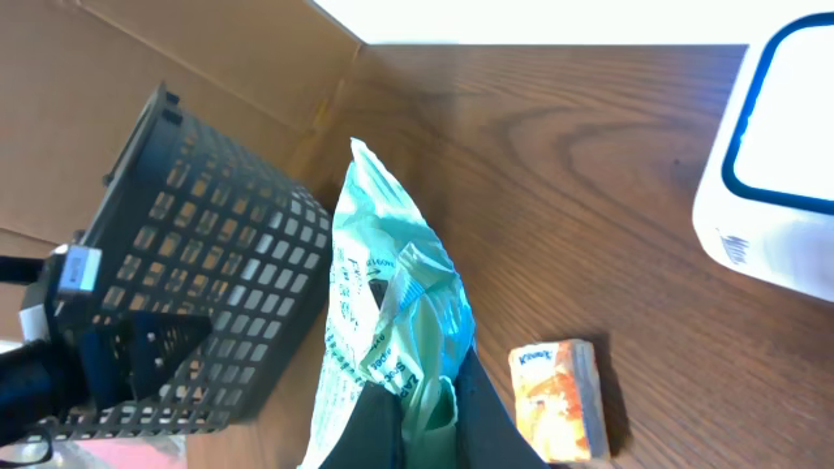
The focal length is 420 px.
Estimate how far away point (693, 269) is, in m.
0.263
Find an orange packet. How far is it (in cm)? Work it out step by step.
Position in the image: (560, 424)
Opposite edges: (516, 407), (599, 397)
Size in pixels = sqrt((599 - 516)^2 + (407 - 397)^2) = 84 px
Real size: about 5.3 cm
Distance from the camera = focal length * real size / size in pixels = 420 * 5.3 / 84 = 26.5 cm
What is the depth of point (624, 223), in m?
0.308
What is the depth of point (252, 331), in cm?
51.7
